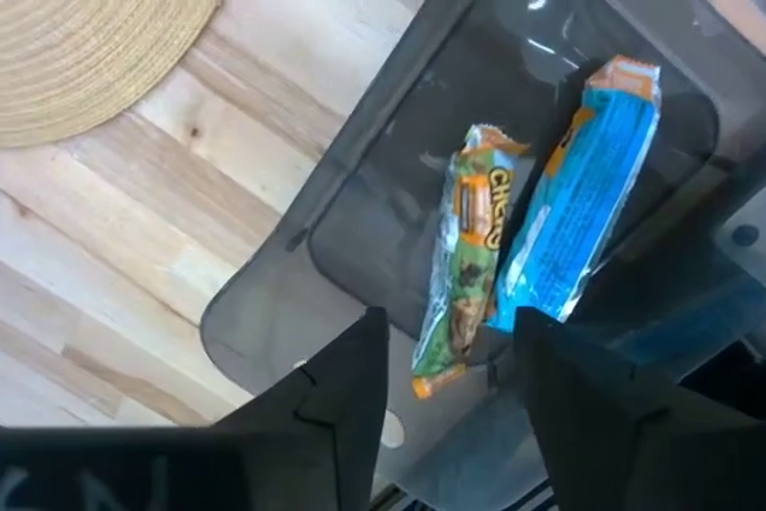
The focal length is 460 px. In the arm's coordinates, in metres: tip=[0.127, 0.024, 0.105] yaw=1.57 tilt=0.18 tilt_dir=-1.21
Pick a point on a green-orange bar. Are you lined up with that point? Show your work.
Green-orange bar: at (463, 270)
Going straight down, the gripper lands at: (477, 216)
Error right in the image ≈ -0.005 m
Error up in the image ≈ -0.026 m
Image right, in the arm's axes = (cos(yaw), sin(yaw)) = (cos(1.57), sin(1.57)) = (0.001, 1.000)
Image up, in the arm's axes = (-sin(yaw), cos(yaw)) = (-1.000, 0.001)
Move = error right × image right + error up × image up = -0.005 × (0.001, 1.000) + (-0.026) × (-1.000, 0.001) = (0.026, -0.005) m
New position = tip + move = (0.127, 0.024) + (0.026, -0.005) = (0.153, 0.019) m
Distance to move = √(0.026² + (-0.005)²) = 0.026 m
Lined up (within 0.02 m)? 0.026 ≥ 0.02, so no
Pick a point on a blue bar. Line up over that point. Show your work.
Blue bar: at (576, 200)
Going straight down, the gripper lands at: (477, 216)
Error right in the image ≈ 0.037 m
Error up in the image ≈ 0.006 m
Image right, in the arm's axes = (cos(yaw), sin(yaw)) = (cos(1.57), sin(1.57)) = (0.001, 1.000)
Image up, in the arm's axes = (-sin(yaw), cos(yaw)) = (-1.000, 0.001)
Move = error right × image right + error up × image up = 0.037 × (0.001, 1.000) + 0.006 × (-1.000, 0.001) = (-0.006, 0.037) m
New position = tip + move = (0.127, 0.024) + (-0.006, 0.037) = (0.121, 0.061) m
Distance to move = √((-0.006)² + 0.037²) = 0.037 m
Lined up before the move (within 0.02 m)? 0.037 ≥ 0.02, so no
